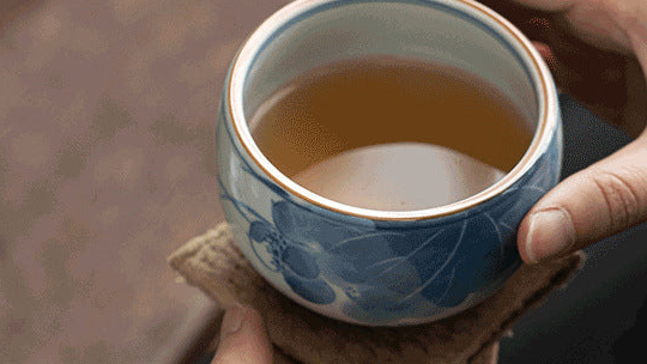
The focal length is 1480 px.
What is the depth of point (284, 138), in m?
0.389
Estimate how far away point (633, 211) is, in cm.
39.0
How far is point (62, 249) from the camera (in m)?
0.427
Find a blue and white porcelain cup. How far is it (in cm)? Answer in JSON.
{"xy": [382, 240], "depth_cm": 33.5}
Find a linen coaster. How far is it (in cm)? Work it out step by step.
Pixel: (373, 352)
Edge pixels: (171, 266), (484, 349)
Apparent span = √((484 − 171)² + (349 − 266)²) = 324 px
Physical span ≈ 8.6 cm
Distance from the camera = focal length × physical span / apparent span = 1480 × 8.6 / 324 = 39.3 cm
